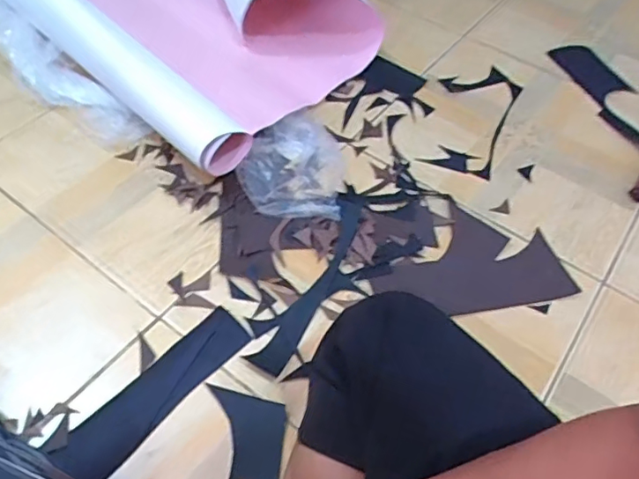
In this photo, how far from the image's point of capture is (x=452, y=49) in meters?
1.005

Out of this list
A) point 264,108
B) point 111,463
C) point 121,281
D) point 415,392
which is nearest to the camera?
point 415,392

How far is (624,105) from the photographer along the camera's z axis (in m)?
0.947

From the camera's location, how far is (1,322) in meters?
0.596

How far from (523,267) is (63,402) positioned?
0.572 metres

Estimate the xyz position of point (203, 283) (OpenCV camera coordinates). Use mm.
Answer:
(-145, 54, 659)

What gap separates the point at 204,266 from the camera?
672 millimetres

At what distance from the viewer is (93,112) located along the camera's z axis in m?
0.811

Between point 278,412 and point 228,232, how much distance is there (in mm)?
250

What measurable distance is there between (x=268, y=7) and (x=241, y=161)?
357 millimetres

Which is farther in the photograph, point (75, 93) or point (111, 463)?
point (75, 93)

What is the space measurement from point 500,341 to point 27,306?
0.560 metres

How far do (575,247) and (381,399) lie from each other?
433 mm

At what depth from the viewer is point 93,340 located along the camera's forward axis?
0.603 meters

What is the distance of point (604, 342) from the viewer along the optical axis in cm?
66.3

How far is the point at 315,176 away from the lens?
2.508ft

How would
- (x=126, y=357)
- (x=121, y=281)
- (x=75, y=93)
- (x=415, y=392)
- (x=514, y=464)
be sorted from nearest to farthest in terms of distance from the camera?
(x=514, y=464) < (x=415, y=392) < (x=126, y=357) < (x=121, y=281) < (x=75, y=93)

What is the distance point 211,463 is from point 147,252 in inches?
11.05

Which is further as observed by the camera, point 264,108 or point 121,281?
point 264,108

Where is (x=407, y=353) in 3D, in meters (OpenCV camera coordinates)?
(0.074, 0.097, 0.464)

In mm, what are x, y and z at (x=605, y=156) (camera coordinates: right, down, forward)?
(432, -126, 854)

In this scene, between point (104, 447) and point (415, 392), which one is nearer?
point (415, 392)

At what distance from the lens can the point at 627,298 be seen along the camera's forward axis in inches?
27.77
